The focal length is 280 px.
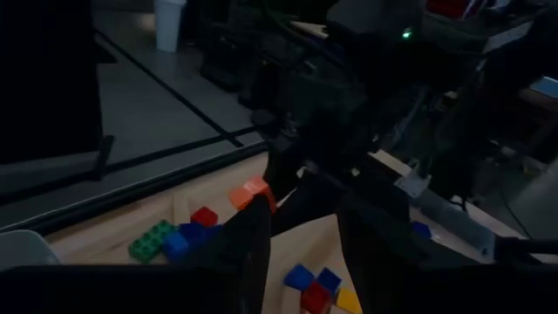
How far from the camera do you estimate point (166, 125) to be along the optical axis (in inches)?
85.62

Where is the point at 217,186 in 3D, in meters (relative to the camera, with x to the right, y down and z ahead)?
(-0.123, 0.051, 0.547)

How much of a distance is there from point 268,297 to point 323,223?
19.3cm

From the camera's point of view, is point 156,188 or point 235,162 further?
point 235,162

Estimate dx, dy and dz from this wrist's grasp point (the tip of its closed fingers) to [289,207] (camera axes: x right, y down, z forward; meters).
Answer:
(-0.002, 0.021, 0.132)

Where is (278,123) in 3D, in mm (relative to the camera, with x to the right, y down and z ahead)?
(-2, -37, 289)

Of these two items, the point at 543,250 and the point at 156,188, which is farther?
the point at 543,250

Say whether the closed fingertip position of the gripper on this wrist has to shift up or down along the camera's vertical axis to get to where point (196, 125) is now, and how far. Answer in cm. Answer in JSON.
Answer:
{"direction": "up", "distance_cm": 29.9}

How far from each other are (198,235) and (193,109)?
2231 mm

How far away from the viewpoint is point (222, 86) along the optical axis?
299.9 centimetres

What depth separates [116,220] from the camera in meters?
0.424

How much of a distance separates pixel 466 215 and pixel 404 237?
0.669 meters

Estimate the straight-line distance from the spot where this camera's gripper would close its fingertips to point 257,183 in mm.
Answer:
135

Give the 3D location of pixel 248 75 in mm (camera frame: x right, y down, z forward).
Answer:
(-309, -813, 2724)

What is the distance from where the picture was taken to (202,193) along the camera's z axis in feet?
1.707

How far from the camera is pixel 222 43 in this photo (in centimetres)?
281.8

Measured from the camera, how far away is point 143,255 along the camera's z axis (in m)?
0.373

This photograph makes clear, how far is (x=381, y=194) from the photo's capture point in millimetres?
199

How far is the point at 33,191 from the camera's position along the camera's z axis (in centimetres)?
139.0

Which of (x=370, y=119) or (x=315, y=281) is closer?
(x=370, y=119)

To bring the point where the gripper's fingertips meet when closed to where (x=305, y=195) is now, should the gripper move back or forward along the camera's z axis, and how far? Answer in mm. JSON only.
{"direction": "forward", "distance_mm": 129}

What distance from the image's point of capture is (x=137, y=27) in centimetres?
382.5

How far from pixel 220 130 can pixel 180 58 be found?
1.592 m

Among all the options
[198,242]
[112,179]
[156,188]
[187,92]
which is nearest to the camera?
[198,242]

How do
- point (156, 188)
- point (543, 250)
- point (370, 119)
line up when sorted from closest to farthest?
point (370, 119), point (156, 188), point (543, 250)

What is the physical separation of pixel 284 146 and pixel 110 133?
6.607ft

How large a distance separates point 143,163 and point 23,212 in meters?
0.617
